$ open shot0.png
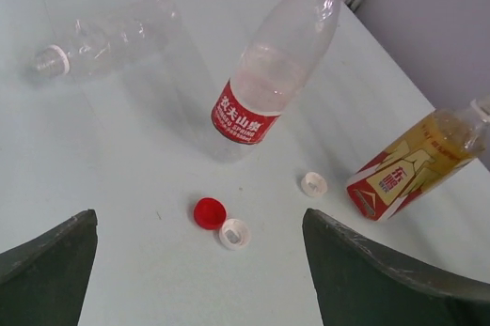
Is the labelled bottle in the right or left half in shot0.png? Right
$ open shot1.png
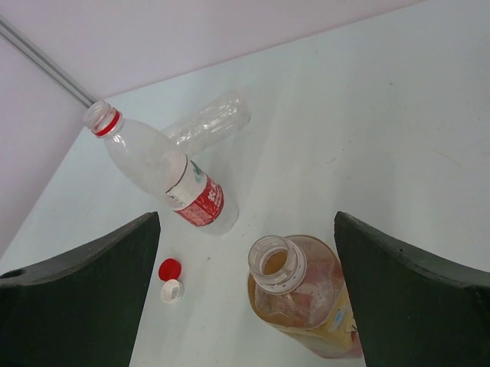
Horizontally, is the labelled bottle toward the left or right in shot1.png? Left
